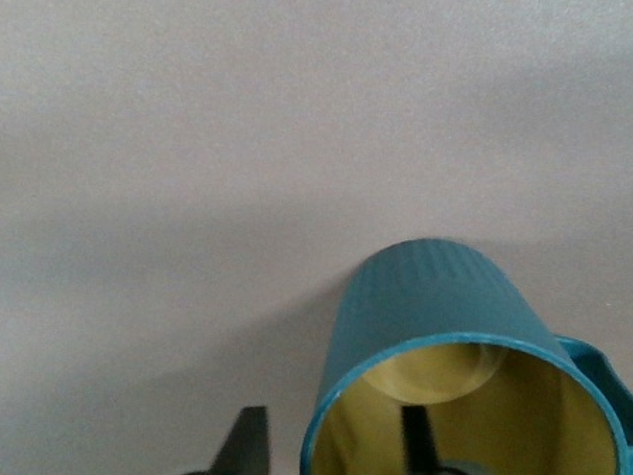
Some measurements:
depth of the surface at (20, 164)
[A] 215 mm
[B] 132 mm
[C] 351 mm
[A]
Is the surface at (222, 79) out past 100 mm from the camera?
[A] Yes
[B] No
[A]
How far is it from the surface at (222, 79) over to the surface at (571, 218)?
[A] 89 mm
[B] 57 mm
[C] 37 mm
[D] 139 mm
[D]
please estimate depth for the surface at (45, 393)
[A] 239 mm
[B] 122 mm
[A]
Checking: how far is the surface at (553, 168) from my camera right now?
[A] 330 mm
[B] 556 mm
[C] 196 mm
[C]
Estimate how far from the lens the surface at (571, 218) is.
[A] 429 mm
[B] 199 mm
[B]
